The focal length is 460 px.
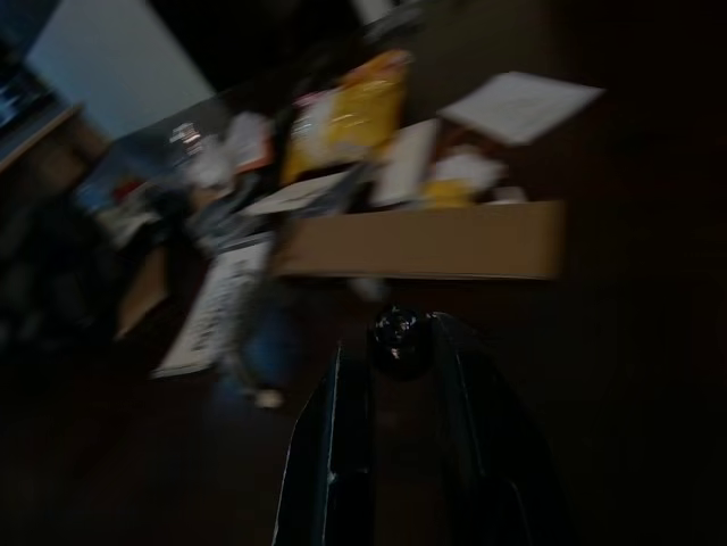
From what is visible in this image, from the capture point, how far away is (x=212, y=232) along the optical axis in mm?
400

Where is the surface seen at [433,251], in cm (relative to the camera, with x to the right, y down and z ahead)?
(3.4, -0.7, 22.7)

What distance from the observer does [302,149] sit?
0.375 metres

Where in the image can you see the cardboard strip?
(420,241)

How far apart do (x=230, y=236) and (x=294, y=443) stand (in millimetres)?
323

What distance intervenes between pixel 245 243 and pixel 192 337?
0.089 m

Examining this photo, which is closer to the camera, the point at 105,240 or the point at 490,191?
the point at 490,191

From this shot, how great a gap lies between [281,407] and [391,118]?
0.748 ft

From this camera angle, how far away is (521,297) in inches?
7.48

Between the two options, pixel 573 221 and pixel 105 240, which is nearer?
pixel 573 221

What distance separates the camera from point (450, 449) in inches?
2.99

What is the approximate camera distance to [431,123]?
0.349 metres

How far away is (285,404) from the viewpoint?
8.46 inches

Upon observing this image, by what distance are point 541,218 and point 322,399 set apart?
16.4 cm

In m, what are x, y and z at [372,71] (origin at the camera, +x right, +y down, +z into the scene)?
(0.006, -0.152, 0.357)

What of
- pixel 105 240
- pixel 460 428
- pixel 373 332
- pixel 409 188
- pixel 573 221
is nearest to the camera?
pixel 460 428

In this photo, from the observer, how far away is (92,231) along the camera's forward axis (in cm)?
39.8

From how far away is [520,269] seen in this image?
0.195m
